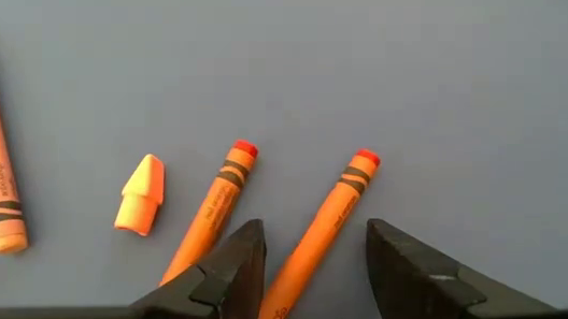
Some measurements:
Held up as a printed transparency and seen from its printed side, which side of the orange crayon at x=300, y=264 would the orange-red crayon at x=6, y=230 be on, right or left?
left

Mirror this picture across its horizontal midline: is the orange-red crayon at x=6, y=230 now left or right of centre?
left

